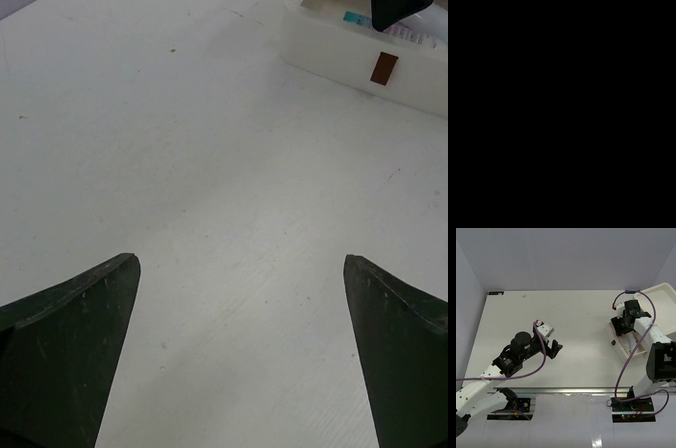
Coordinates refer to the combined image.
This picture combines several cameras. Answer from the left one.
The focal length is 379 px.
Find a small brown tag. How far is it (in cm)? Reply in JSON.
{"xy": [386, 70], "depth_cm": 42.8}
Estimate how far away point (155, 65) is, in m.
0.492
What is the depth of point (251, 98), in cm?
46.9
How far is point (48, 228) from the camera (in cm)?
39.8
